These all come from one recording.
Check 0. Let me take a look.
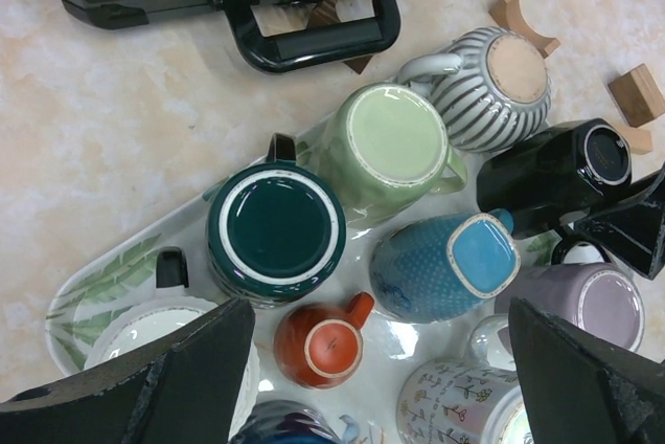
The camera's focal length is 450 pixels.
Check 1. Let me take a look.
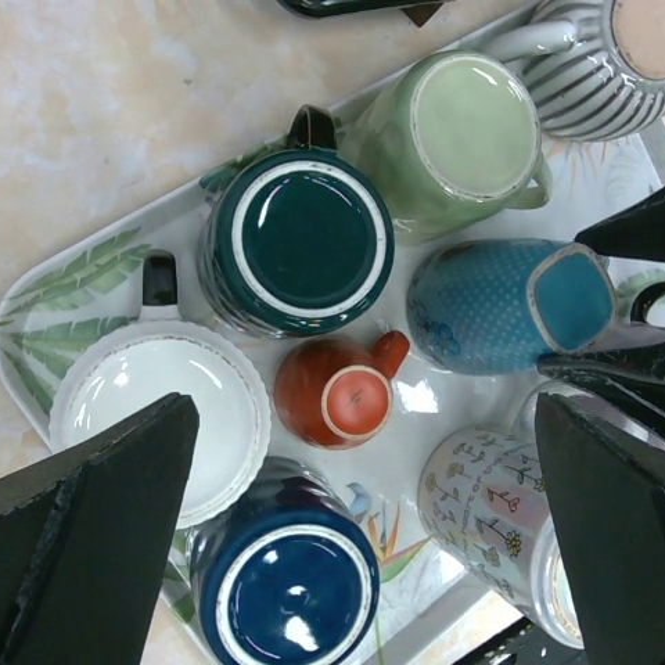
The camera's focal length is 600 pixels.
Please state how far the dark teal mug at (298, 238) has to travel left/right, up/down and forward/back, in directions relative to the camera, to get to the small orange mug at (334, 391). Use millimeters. right: 14 / down: 70 / forward: 36
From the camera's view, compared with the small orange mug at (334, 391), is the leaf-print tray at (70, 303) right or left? left
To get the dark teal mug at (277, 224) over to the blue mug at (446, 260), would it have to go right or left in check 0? right
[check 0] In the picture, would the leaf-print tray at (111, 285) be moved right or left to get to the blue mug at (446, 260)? right
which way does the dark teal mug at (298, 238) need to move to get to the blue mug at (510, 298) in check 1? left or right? right
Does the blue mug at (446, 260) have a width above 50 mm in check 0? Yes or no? yes
